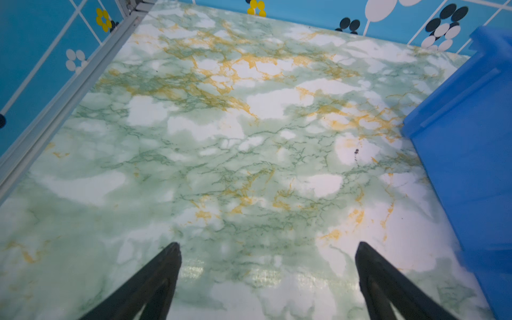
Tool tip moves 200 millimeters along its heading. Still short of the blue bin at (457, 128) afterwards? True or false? false
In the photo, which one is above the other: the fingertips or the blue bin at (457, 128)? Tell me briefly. In the photo, the blue bin at (457, 128) is above the fingertips.
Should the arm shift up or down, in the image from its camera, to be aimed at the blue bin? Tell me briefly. Go up.
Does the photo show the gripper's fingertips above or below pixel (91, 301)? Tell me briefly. The gripper's fingertips appear above pixel (91, 301) in the photo.
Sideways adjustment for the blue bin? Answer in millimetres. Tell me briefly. Roughly 192 millimeters to the right.
